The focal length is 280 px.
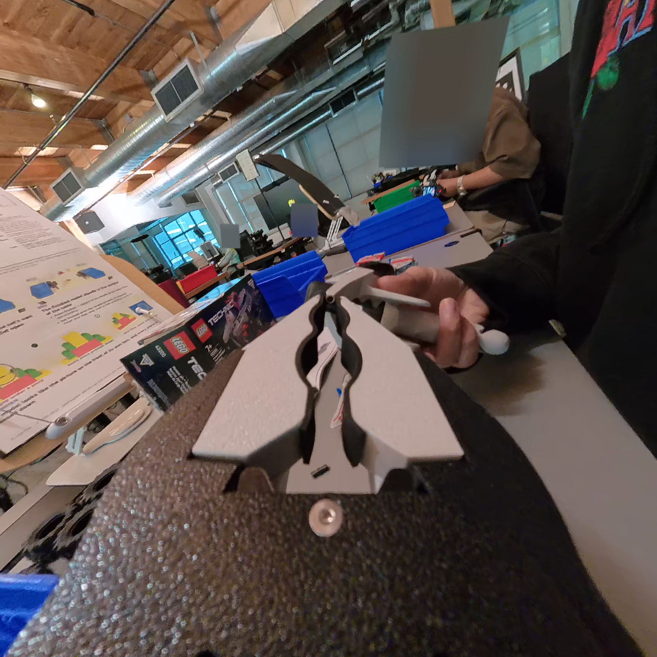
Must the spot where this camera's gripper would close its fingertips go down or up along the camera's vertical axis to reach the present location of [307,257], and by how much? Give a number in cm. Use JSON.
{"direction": "up", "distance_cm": 19.9}

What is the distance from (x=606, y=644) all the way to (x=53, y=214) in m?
7.208

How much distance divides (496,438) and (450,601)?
0.038 m

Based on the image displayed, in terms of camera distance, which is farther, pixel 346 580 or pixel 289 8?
pixel 289 8

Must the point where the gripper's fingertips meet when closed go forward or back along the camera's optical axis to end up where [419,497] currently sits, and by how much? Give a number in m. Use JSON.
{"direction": "back", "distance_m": 0.099}

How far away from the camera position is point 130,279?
518 mm

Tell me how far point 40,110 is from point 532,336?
595.7 centimetres

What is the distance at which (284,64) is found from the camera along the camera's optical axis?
473.0 centimetres

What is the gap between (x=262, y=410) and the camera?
0.247 ft

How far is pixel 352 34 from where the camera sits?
4322 mm

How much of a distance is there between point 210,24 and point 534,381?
501.7 centimetres

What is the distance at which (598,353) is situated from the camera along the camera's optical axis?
20.0 centimetres

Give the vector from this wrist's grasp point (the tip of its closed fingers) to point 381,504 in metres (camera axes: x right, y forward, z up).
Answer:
(0.010, -0.101, -0.048)

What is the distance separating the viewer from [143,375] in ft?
1.203

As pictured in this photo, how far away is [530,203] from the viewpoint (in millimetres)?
1032

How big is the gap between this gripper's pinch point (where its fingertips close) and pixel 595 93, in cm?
20.8

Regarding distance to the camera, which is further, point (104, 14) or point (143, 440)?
point (104, 14)

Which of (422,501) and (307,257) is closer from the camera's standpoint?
(422,501)

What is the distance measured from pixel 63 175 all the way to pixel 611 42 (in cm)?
632.3

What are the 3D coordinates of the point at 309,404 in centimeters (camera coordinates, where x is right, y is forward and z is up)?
(-0.5, 7.7, -2.1)

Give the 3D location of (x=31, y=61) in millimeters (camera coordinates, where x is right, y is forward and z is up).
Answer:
(-2912, 2704, 2620)

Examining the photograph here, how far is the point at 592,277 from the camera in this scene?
20.2 cm

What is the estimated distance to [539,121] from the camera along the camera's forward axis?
1107 millimetres

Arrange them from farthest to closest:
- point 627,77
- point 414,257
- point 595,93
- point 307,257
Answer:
point 307,257 → point 414,257 → point 595,93 → point 627,77

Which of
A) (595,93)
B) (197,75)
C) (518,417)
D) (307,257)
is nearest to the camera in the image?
(595,93)

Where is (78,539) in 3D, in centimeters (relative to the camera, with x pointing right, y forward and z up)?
(-24.1, 26.5, -20.3)

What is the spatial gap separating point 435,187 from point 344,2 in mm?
3390
